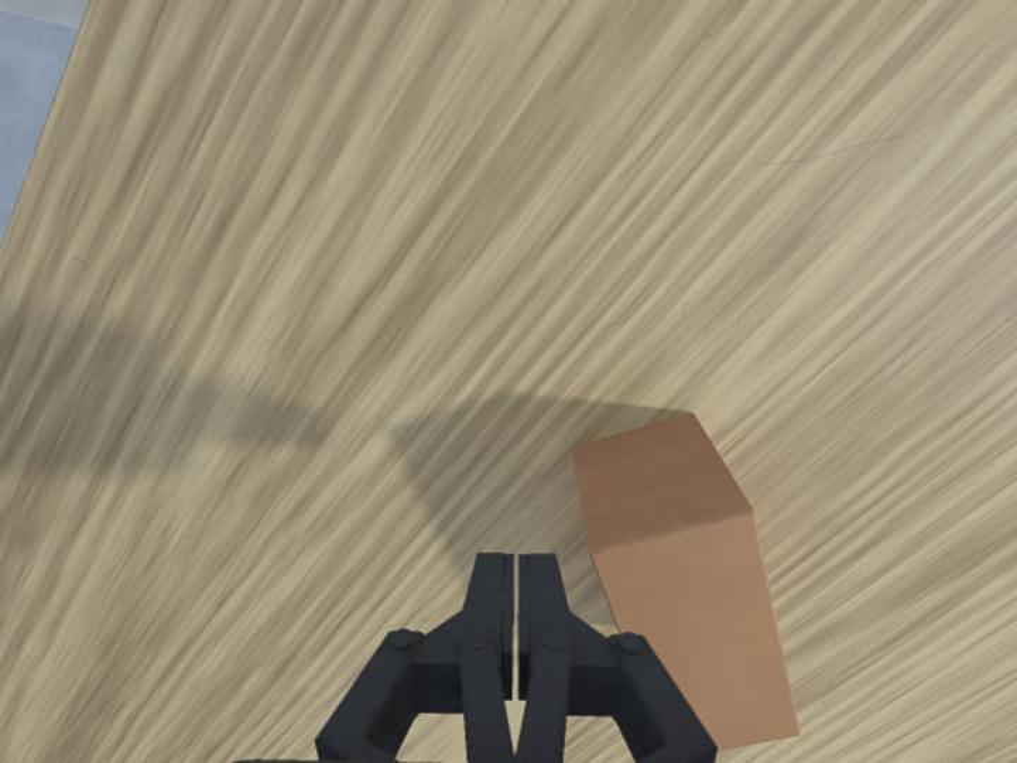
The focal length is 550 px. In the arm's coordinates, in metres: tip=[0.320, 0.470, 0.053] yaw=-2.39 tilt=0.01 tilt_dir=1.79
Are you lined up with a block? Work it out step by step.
Block: pixel (688, 574)
Spot straight below the gripper: (518, 447)
Offset right in the picture ~ 0.047 m
Offset up in the picture ~ -0.007 m
Picture right, in the arm's axes = (cos(yaw), sin(yaw)) = (cos(-2.39), sin(-2.39)) = (-0.731, -0.683)
Picture up, in the arm's axes = (-sin(yaw), cos(yaw)) = (0.683, -0.731)
Move = offset right * picture right + offset up * picture up = 0.047 * (-0.731, -0.683) + (-0.007) * (0.683, -0.731) = (-0.039, -0.027) m
Target = tip + move = (0.320, 0.470) + (-0.039, -0.027) = (0.281, 0.443) m
Distance to move = sqrt((-0.039)**2 + (-0.027)**2) = 0.047 m
Lined up (within 0.02 m)? 0.047 >= 0.02, so no
